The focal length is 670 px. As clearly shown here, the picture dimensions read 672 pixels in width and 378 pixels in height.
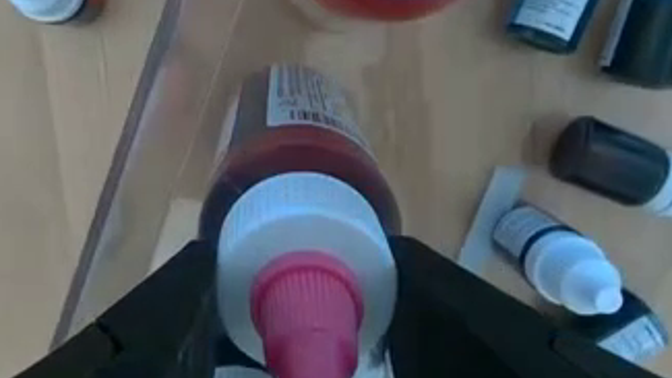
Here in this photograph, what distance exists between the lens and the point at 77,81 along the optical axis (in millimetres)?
188

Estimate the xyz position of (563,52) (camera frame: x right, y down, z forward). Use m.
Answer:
(0.061, -0.038, 0.194)

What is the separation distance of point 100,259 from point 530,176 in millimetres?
132

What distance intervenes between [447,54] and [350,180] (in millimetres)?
105

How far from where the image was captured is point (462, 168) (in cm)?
20.9

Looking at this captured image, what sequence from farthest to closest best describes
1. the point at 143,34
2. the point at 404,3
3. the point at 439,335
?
the point at 143,34 → the point at 404,3 → the point at 439,335

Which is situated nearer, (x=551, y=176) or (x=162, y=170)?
(x=162, y=170)

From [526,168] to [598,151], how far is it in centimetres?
2.1

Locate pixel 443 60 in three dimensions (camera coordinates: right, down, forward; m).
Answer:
(0.030, -0.038, 0.202)

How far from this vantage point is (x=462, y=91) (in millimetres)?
205

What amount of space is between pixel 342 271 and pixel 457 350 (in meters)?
0.019

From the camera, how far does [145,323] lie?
7.3 centimetres

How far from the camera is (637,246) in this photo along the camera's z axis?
0.222m

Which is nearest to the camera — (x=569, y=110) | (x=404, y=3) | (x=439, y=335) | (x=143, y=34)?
(x=439, y=335)

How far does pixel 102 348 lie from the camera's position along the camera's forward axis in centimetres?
6.7

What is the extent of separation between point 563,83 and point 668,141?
0.120 feet

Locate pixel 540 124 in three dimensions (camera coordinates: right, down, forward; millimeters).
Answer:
(59, -19, 210)

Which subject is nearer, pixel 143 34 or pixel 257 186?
pixel 257 186

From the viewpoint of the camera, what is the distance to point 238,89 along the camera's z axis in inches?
7.64

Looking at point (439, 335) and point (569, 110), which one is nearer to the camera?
point (439, 335)

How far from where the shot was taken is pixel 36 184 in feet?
0.629

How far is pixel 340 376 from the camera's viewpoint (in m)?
0.080

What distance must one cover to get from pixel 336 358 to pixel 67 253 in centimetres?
14.2
